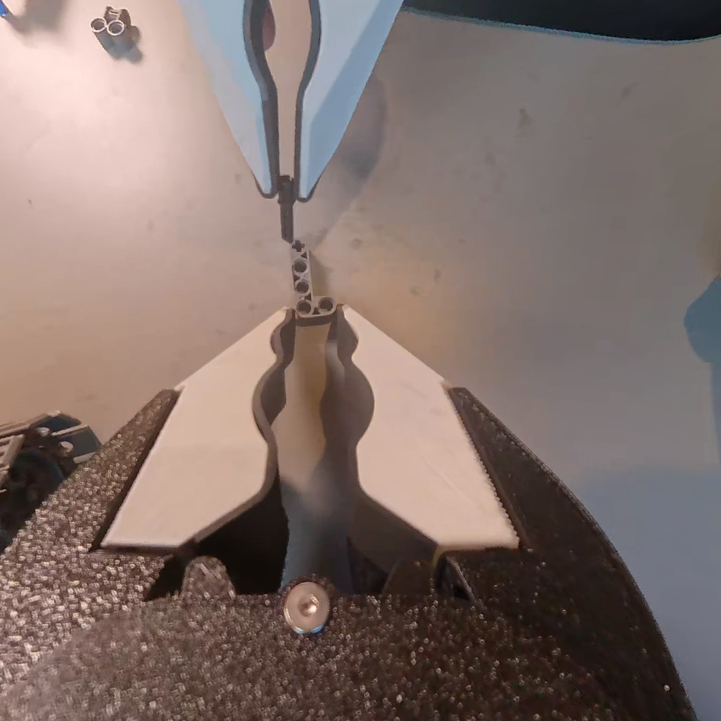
I'd like the distance from the camera to point (687, 408). -> 15.7cm.
Which of point (619, 600) and point (99, 188) is the camera farther from? -> Point (99, 188) is the farther one.
Please report how much more distance separates the camera from point (624, 436) than from point (313, 114). -> Roughly 5.4cm.
Please tell me the depth of point (633, 145) as seen from the camera. -> Its depth is about 16.9cm.
Point (614, 196) — depth? -> It's roughly 16.6cm from the lens.
Compute the norm of the vector from point (614, 196) to point (619, 600). -> Straight line: 15.5cm.
